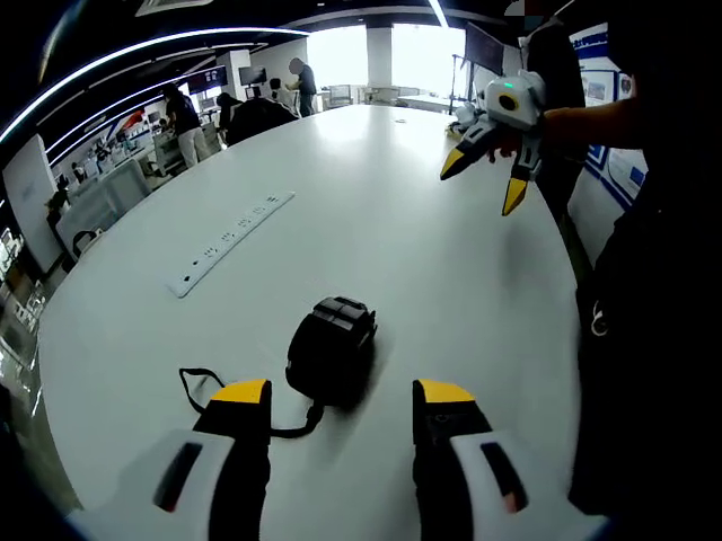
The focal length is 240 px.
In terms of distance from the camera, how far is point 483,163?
618 millimetres

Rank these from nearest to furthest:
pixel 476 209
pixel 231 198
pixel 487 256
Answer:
pixel 487 256, pixel 476 209, pixel 231 198

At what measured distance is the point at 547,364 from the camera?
19.4 cm

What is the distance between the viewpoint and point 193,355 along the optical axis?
21.7 centimetres

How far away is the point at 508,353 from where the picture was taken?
214 millimetres

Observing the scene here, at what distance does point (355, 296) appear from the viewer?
27.6 centimetres

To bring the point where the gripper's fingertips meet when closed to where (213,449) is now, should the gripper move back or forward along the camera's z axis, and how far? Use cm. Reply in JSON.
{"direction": "back", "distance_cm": 6.7}

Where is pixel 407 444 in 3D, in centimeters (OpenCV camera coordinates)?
(4.7, 14.9, 16.2)

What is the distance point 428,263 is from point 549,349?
0.679 ft

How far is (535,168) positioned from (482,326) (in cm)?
21.1

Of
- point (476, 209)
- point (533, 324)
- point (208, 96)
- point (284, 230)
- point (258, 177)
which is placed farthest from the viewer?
point (208, 96)

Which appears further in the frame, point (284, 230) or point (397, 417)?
point (284, 230)

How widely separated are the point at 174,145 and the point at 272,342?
306.4 cm

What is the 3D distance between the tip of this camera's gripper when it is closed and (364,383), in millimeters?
101

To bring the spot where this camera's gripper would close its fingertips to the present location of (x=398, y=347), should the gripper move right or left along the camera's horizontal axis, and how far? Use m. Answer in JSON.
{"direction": "right", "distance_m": 0.043}

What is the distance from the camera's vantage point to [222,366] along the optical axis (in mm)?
211

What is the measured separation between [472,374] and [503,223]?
315mm

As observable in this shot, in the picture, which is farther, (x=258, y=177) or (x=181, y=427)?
(x=258, y=177)

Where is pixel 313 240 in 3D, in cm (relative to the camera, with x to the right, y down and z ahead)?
(-6.0, -4.7, 34.9)

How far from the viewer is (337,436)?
0.17 m

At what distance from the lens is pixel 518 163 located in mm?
218

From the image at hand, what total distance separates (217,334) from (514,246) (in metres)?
0.46

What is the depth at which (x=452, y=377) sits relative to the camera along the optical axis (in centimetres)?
20.3

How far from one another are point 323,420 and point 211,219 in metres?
0.42

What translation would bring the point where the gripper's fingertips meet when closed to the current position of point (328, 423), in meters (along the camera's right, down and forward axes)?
(-0.025, 0.075, 0.063)

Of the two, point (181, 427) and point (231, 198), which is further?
point (231, 198)

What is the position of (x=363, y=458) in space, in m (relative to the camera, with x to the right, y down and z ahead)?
(0.009, 0.157, 0.156)
